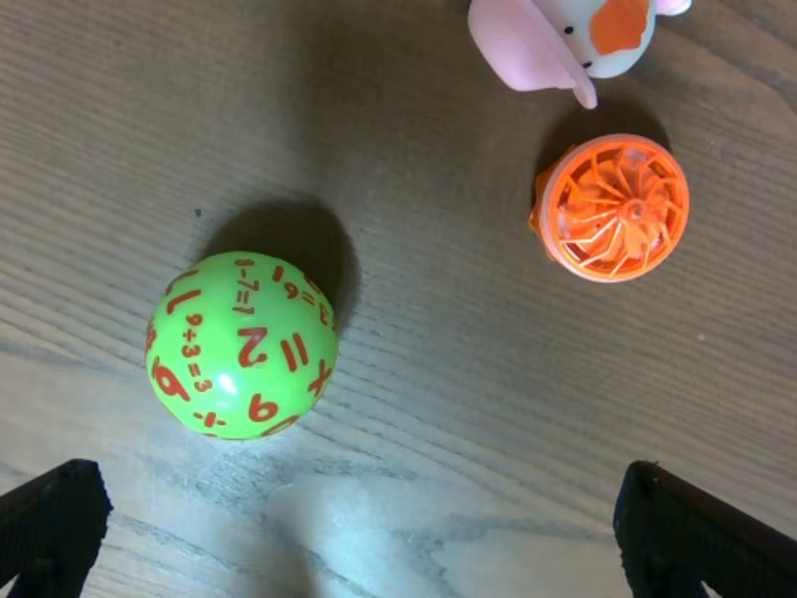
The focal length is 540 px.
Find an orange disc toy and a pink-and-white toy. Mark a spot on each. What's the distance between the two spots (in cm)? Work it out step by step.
Orange disc toy: at (610, 210), depth ≈ 18.6 cm
Pink-and-white toy: at (555, 42), depth ≈ 16.0 cm
Difference in the image plane ≈ 5.4 cm
Depth difference = 18.6 − 16.0 = 2.6 cm
Total distance = √(difference in the image plane² + depth difference²) = √(5.4² + 2.6²) = 6.0 cm
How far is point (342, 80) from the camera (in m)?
0.20
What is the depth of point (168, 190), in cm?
21.4
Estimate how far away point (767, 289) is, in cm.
21.8
